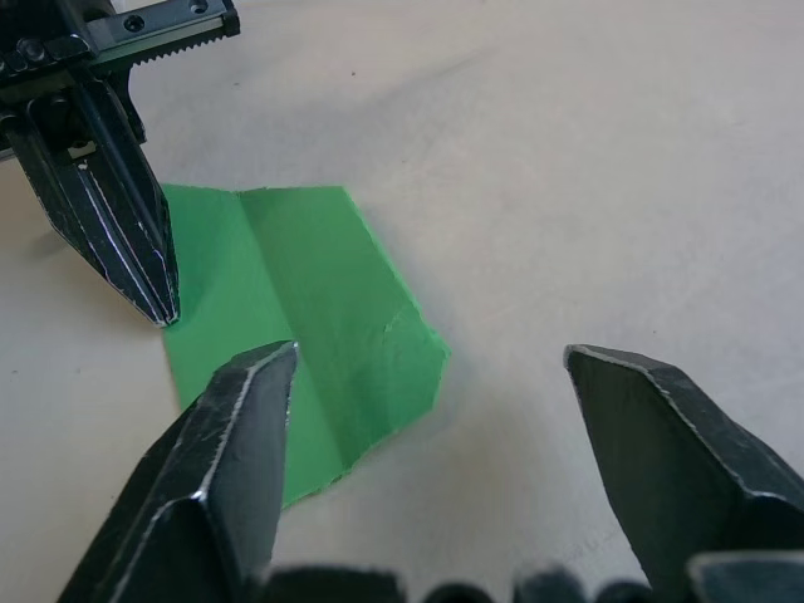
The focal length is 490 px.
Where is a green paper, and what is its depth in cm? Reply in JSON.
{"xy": [280, 263], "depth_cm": 15.1}
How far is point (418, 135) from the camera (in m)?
0.173
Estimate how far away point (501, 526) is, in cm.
10.1
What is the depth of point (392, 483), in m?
0.109
